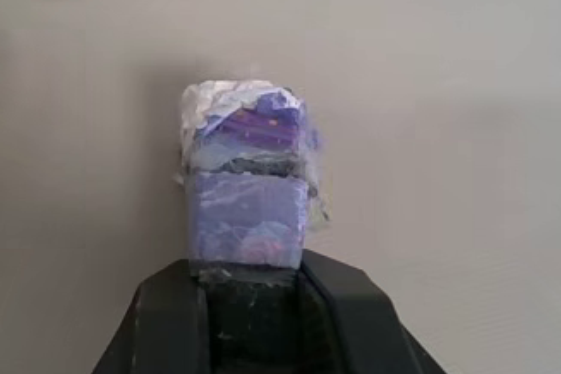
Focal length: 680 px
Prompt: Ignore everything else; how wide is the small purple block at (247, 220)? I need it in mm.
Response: 15

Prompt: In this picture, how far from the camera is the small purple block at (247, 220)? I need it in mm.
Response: 89

